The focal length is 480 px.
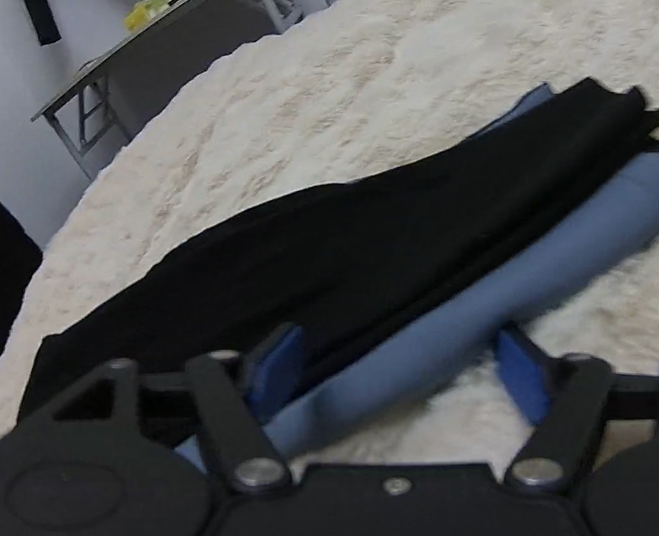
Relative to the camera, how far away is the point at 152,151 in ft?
2.123

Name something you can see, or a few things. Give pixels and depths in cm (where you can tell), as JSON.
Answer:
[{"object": "black garment", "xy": [326, 237]}, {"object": "blue-grey garment", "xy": [550, 250], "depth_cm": 14.0}, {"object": "blanket", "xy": [645, 59], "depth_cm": 20.1}]

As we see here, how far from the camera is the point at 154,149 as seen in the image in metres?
0.651

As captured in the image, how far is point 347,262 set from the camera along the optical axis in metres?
0.185

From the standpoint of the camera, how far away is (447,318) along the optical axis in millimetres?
130

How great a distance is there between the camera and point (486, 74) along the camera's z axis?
0.968ft

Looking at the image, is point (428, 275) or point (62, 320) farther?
point (62, 320)

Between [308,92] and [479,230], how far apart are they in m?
0.356

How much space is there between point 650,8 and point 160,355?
0.366m

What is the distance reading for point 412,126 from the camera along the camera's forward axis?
0.301 metres

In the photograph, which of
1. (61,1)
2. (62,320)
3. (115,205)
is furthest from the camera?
(61,1)

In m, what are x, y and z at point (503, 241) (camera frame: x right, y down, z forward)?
(0.055, -0.008, 0.143)

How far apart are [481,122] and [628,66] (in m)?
0.095

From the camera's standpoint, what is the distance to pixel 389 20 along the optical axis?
477 mm

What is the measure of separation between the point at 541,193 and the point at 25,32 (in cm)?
228.5

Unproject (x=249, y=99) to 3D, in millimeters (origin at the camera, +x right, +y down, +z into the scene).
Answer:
(-99, -196, 536)

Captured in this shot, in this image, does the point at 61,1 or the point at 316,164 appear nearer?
the point at 316,164

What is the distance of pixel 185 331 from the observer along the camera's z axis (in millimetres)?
199
